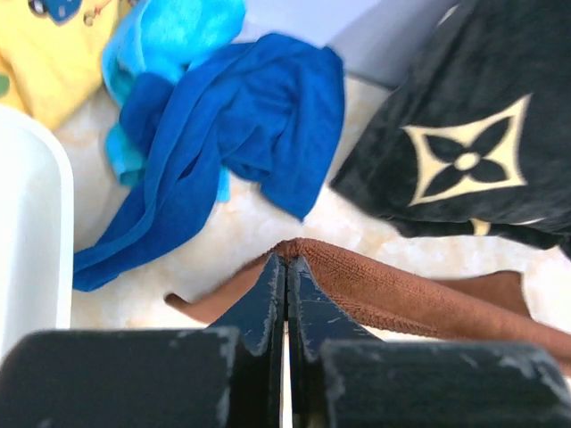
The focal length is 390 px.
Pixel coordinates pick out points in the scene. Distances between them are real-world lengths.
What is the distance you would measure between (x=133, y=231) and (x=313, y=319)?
0.887 ft

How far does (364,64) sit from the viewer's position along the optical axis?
589 mm

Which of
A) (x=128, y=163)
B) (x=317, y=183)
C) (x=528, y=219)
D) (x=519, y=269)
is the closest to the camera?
(x=128, y=163)

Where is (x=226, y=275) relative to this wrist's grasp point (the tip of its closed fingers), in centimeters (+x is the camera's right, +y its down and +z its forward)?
(-6.3, 4.5, 25.5)

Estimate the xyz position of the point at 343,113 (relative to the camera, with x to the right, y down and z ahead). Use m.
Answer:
(0.080, -0.138, 0.531)

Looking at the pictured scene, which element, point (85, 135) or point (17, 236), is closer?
point (17, 236)

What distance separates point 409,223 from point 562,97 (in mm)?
220

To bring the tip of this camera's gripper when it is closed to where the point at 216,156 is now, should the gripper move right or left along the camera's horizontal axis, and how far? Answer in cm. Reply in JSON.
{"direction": "left", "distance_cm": 6.7}

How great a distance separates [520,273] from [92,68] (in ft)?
2.171

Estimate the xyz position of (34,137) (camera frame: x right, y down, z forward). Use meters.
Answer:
(-0.190, -0.058, 0.290)

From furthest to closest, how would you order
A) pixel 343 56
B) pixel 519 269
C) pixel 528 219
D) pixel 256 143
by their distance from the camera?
pixel 519 269, pixel 343 56, pixel 528 219, pixel 256 143

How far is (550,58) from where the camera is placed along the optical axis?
383 millimetres

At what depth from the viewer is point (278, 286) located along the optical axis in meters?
0.109

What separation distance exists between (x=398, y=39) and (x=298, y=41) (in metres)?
0.150

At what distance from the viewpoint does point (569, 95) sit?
396mm

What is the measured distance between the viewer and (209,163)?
36.4cm

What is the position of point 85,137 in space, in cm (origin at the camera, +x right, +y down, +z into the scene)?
(-19.7, -7.5, 37.7)

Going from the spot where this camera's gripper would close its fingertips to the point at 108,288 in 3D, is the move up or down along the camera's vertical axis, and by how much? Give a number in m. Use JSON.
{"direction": "down", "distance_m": 0.049}

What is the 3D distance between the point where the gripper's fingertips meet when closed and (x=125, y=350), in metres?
0.118

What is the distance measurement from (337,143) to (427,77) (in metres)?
0.136

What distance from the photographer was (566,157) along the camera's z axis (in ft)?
1.419

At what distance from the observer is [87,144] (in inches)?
14.84

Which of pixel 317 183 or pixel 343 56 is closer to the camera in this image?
pixel 317 183

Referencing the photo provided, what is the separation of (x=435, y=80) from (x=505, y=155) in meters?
0.114

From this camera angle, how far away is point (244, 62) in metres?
0.454

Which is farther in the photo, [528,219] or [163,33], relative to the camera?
[528,219]

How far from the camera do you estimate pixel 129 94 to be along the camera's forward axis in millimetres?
353
